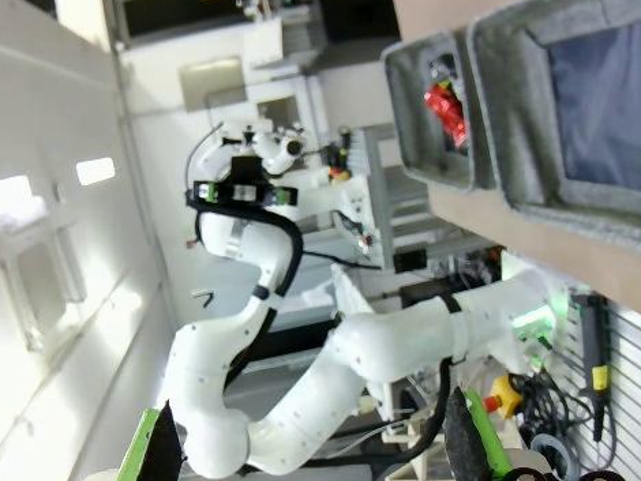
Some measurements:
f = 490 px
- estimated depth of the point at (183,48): 555.3 centimetres
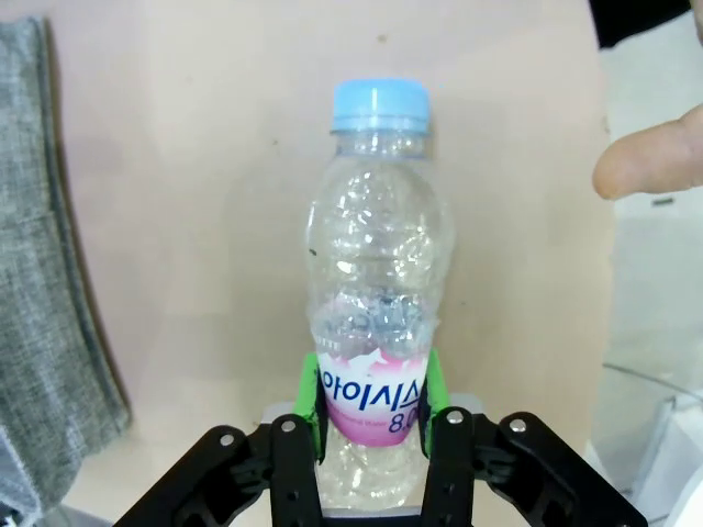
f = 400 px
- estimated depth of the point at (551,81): 13.8 centimetres
